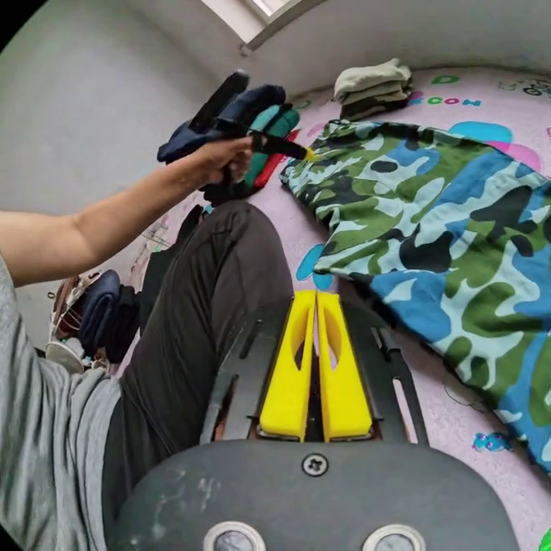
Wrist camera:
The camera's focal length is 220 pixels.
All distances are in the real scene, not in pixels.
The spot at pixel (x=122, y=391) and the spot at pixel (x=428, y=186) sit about 23.0 inches from each other.
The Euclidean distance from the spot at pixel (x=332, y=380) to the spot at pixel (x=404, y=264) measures 10.0 inches.
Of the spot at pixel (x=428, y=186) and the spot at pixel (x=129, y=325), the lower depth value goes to the spot at pixel (x=428, y=186).
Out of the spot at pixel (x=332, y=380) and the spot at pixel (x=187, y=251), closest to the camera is the spot at pixel (x=332, y=380).
